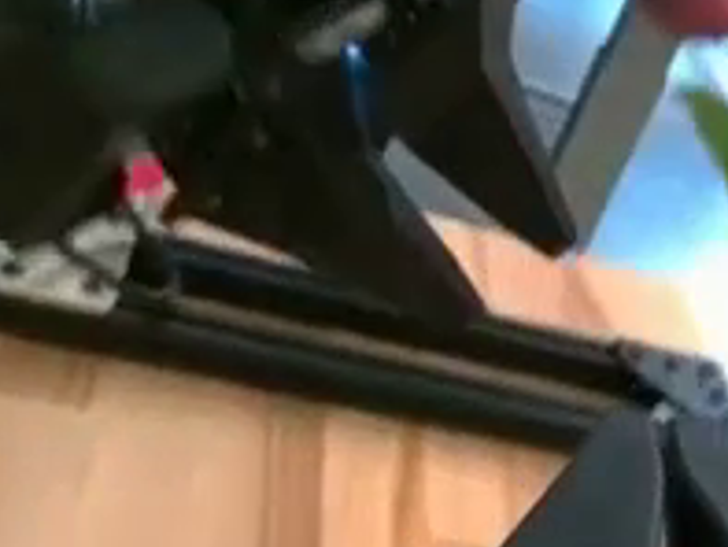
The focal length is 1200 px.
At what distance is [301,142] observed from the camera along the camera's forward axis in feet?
0.921

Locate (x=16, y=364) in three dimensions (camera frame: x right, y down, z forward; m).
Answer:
(-0.132, 0.035, 0.499)

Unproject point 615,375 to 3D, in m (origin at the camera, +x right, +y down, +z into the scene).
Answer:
(0.124, 0.050, 0.578)

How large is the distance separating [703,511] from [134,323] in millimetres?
443

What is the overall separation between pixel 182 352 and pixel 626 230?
2.201 metres

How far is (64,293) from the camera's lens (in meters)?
0.508

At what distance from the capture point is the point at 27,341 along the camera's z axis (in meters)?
0.512

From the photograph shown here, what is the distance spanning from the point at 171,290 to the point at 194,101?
28.7 centimetres

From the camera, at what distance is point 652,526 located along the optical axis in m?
0.080

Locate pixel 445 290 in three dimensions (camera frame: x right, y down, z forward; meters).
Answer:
(0.021, 0.004, 0.293)

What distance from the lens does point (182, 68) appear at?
24.8 centimetres

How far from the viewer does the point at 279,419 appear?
0.515m

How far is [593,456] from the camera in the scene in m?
0.094

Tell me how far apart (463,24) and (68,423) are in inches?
9.51

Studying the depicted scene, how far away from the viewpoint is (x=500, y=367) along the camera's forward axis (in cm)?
56.9

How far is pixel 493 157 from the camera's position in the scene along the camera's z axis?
331 mm

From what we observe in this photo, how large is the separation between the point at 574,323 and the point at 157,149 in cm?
38.2
